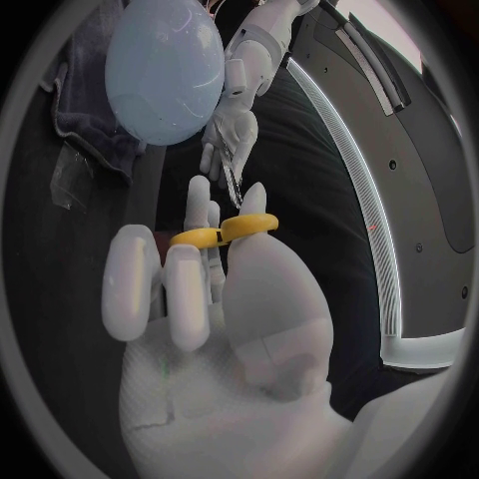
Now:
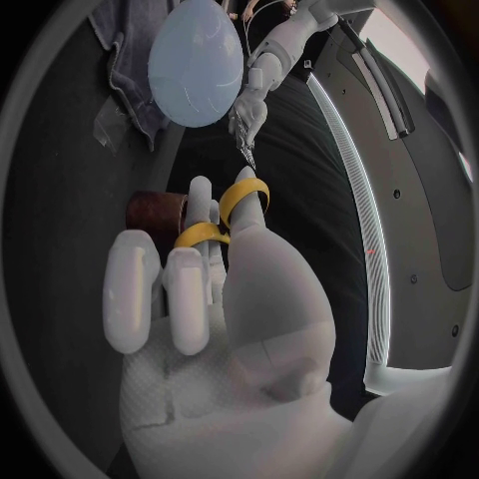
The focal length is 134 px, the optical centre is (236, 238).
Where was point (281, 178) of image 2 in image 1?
[274, 171]
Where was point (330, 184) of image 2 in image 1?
[324, 166]
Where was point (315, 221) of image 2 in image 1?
[314, 208]
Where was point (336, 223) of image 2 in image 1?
[335, 205]
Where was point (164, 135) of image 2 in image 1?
[142, 160]
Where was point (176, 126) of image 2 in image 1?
[155, 145]
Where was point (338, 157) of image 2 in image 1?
[328, 137]
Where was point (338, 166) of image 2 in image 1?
[330, 146]
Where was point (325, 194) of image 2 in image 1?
[321, 178]
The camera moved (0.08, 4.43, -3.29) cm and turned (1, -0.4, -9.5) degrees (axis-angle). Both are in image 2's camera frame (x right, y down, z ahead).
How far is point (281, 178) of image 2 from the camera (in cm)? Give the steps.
In image 1: (274, 171)
Lens distortion: too large to triangulate
Depth ≈ 90.3 cm
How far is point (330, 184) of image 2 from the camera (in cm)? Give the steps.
In image 1: (324, 166)
Lens distortion: too large to triangulate
Depth ≈ 103.0 cm
